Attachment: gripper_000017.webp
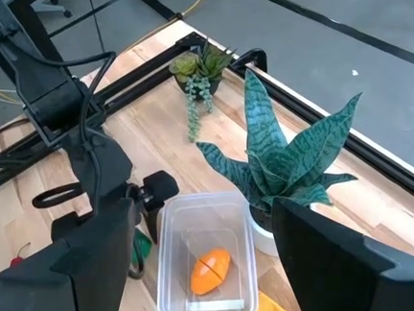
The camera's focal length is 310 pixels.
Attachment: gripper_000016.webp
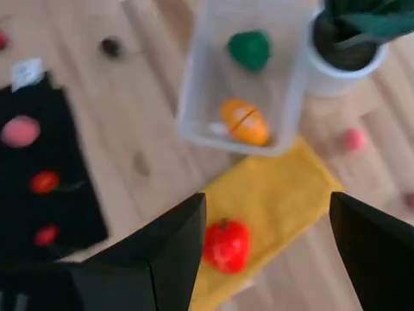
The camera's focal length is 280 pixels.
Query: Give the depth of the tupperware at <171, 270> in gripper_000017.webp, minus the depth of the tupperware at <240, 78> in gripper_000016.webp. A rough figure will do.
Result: 6 cm.
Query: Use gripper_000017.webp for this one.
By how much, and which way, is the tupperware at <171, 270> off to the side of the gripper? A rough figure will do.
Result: Left by 2 cm.
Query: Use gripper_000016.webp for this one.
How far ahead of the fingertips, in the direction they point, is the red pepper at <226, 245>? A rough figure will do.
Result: 16 cm.
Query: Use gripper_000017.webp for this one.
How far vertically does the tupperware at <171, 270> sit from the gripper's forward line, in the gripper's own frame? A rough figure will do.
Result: Down by 25 cm.
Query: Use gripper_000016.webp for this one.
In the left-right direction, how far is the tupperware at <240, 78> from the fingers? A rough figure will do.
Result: Left by 2 cm.
